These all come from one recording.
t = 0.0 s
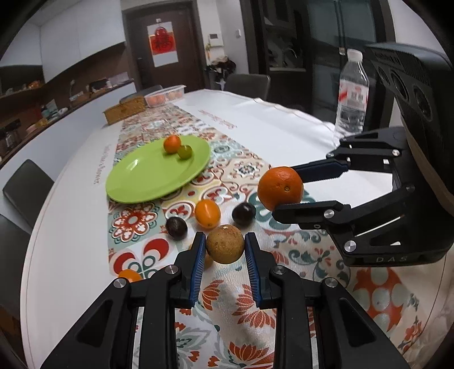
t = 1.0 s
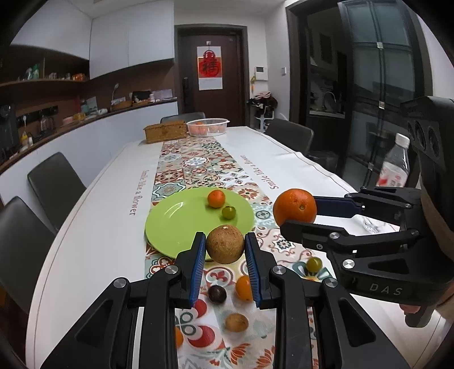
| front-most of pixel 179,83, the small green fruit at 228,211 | the small green fruit at 228,211 |
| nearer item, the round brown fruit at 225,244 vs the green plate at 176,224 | the round brown fruit |
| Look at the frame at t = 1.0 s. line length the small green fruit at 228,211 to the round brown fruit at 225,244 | 23.4 centimeters |
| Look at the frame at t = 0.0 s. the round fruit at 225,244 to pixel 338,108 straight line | 34.0 centimeters |
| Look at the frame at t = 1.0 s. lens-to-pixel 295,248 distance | 28.5 centimeters |
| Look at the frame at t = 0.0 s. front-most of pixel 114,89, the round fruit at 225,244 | the round fruit at 225,244 |
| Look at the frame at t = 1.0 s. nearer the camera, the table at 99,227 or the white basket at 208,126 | the table |
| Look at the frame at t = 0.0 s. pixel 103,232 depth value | 22.1 centimeters |
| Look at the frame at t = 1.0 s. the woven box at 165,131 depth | 94.8 centimeters |
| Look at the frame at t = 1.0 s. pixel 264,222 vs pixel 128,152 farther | pixel 128,152 |
